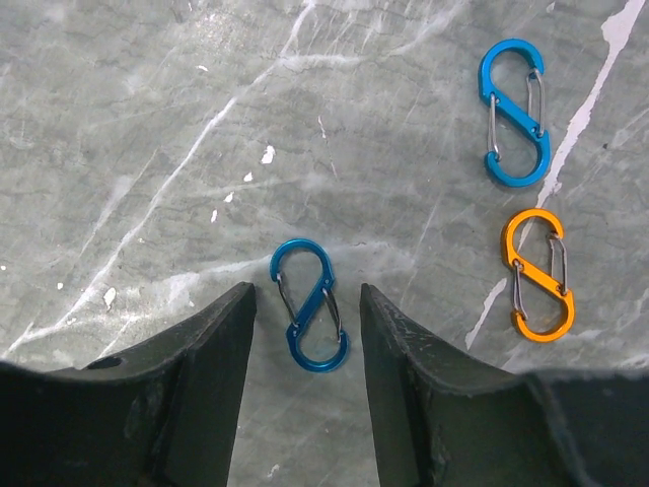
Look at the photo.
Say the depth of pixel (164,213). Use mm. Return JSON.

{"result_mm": 151}

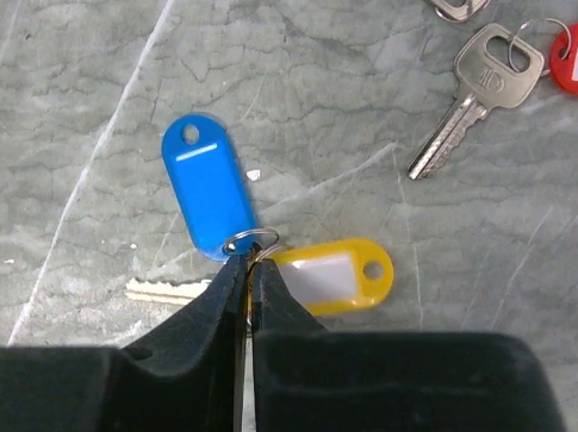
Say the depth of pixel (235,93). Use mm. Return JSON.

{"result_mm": 149}

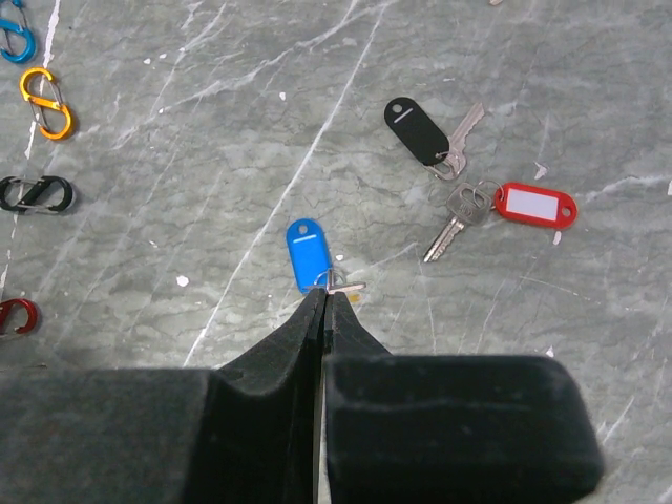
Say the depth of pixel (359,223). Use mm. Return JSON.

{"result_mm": 250}

